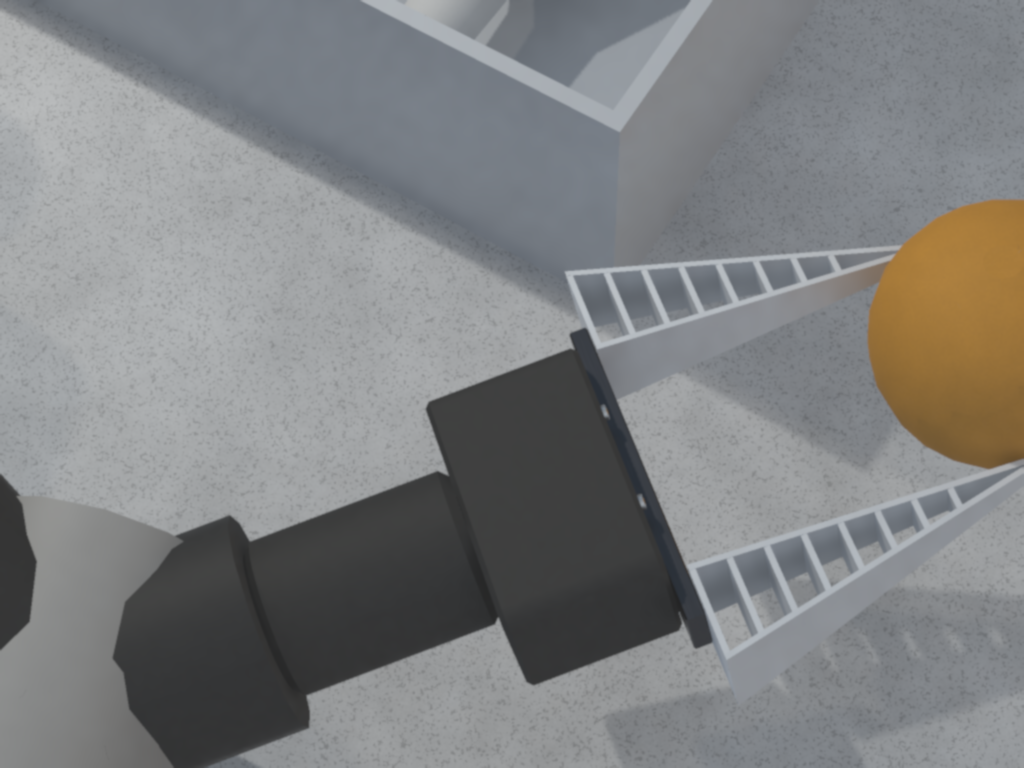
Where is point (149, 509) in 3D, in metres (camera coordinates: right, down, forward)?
(-0.130, 0.045, 0.794)

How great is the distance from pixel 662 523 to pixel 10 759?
0.650 ft

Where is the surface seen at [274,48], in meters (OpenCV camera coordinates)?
(-0.087, -0.123, 0.809)

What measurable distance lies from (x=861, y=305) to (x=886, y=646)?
0.13 m

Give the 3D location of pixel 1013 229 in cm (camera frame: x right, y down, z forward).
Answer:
(14.6, -4.5, 64.4)

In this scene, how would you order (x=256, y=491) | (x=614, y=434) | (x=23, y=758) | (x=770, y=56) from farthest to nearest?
(x=770, y=56), (x=256, y=491), (x=614, y=434), (x=23, y=758)

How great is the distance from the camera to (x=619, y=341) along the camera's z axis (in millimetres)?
683

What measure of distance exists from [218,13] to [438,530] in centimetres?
25.8

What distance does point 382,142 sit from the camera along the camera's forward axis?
0.82 metres

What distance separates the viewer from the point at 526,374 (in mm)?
674

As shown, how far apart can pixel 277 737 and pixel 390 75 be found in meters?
0.24

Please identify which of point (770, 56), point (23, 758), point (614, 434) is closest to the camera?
point (23, 758)

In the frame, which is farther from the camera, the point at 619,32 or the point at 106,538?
the point at 619,32

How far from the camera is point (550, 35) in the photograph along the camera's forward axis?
0.88 metres

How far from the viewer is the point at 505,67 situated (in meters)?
0.73

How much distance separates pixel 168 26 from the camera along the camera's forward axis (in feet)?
2.77

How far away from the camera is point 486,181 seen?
0.80 meters

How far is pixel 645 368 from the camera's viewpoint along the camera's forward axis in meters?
0.70

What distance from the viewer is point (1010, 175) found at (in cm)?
84.9

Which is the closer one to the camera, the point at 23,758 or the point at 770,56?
the point at 23,758

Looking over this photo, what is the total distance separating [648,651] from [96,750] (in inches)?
8.55

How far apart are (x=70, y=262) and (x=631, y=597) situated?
306 mm
